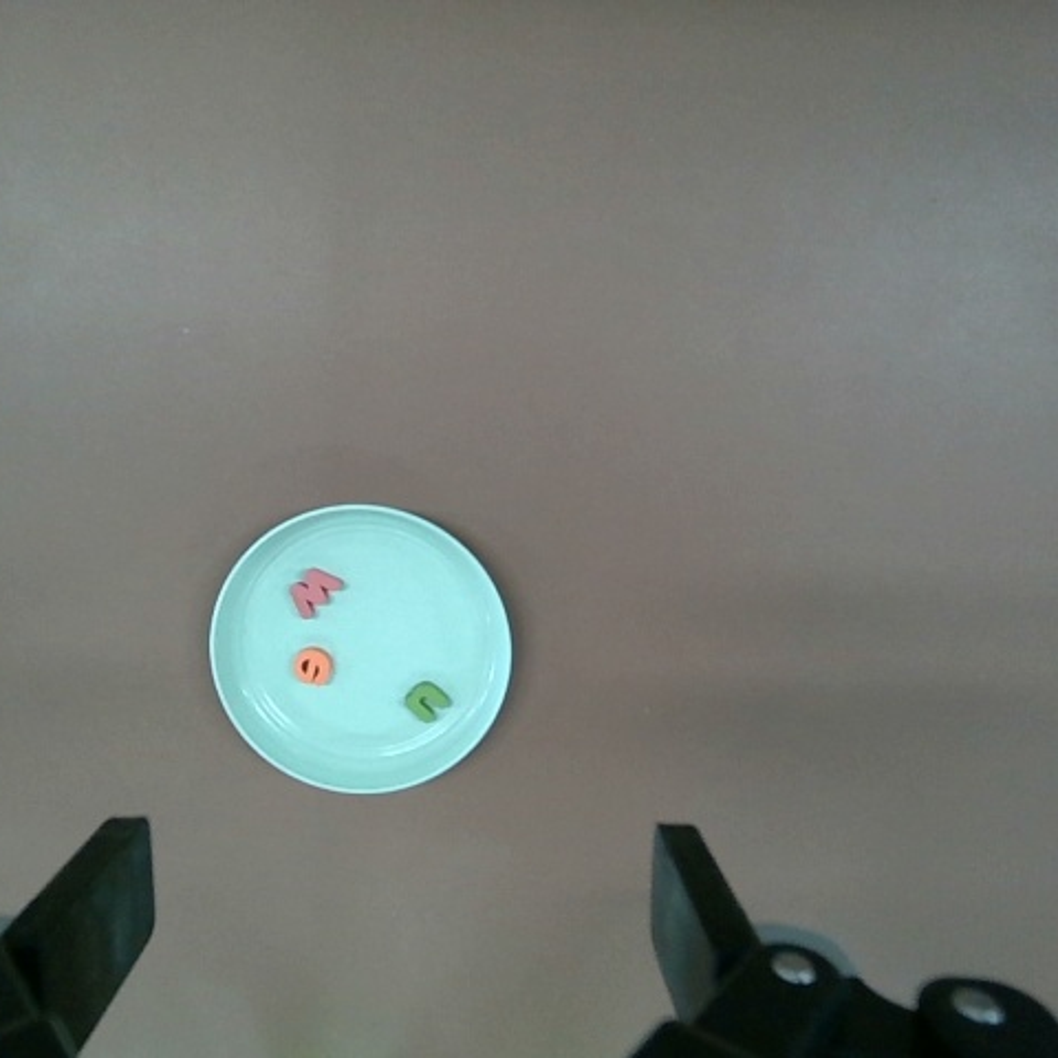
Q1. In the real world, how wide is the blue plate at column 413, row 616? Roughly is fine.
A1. 20 cm.

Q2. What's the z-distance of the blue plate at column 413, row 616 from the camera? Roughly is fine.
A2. 58 cm.

